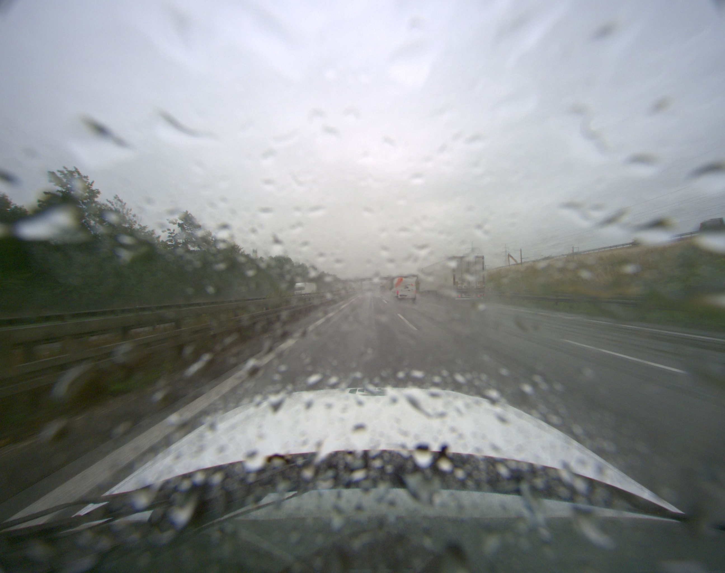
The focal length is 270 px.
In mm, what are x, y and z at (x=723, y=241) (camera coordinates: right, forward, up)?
(20882, 15913, 2517)

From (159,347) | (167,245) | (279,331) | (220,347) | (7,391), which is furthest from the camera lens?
(167,245)

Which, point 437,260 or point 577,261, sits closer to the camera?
point 437,260

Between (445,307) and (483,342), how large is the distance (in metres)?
3.85

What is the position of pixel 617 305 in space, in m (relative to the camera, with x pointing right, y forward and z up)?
(12.60, 13.69, -1.03)

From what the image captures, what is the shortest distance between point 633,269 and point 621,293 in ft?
9.97

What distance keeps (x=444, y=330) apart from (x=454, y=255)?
5.99 m

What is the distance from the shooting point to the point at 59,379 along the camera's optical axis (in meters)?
3.44

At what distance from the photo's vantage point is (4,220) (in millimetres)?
20456

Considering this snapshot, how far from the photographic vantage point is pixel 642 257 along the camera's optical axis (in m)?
18.7

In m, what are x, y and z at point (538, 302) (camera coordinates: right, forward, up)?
(12.69, 20.14, -1.29)

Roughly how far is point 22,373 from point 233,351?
4017mm

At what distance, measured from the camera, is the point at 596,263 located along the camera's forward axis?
23.1 meters

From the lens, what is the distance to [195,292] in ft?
145

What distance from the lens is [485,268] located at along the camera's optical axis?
21626mm

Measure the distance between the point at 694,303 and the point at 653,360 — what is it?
9.07m

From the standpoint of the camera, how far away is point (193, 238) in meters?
46.8

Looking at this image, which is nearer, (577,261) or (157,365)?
(157,365)

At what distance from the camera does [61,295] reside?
25.2m

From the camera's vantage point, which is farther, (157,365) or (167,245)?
(167,245)

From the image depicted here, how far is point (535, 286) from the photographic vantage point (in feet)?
86.4

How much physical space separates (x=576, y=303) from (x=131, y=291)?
44.5 meters

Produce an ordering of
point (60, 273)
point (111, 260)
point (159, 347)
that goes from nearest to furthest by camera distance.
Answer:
point (159, 347)
point (60, 273)
point (111, 260)
